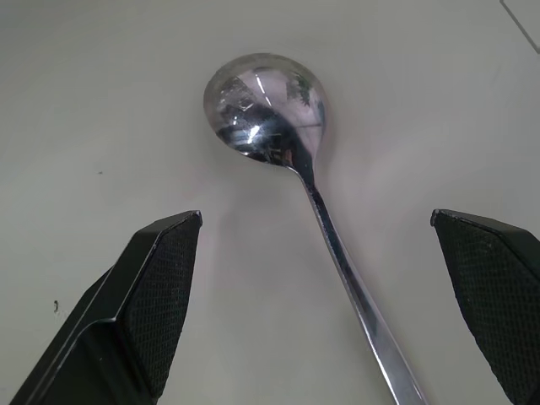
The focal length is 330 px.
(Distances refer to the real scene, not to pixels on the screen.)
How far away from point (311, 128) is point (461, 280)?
2.88 inches

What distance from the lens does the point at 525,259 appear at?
0.065 m

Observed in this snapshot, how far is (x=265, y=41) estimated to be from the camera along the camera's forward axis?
142 millimetres

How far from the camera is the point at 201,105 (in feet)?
0.437

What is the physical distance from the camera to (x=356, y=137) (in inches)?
5.55

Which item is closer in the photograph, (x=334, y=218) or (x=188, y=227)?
(x=188, y=227)

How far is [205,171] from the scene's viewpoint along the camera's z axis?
12.9 cm

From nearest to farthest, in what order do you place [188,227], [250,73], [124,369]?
1. [124,369]
2. [188,227]
3. [250,73]

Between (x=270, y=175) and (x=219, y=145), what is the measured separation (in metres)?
0.023

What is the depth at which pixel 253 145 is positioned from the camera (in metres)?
0.126

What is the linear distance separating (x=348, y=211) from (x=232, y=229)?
0.151 feet

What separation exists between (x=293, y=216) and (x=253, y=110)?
43 millimetres

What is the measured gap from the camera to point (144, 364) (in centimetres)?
6.3

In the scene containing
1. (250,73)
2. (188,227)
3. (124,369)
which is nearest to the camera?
(124,369)

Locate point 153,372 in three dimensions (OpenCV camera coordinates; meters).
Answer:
(-0.022, 0.034, 0.066)

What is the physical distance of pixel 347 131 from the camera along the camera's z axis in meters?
0.141

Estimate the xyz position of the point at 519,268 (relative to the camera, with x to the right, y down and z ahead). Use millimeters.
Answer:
(51, 13, 65)

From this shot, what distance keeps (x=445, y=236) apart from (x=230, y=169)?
3.06 inches

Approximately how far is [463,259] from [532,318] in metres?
0.023

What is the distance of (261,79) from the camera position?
0.127 m

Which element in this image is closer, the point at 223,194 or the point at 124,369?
the point at 124,369

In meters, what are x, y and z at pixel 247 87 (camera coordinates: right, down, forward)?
(-0.007, -0.044, 0.126)
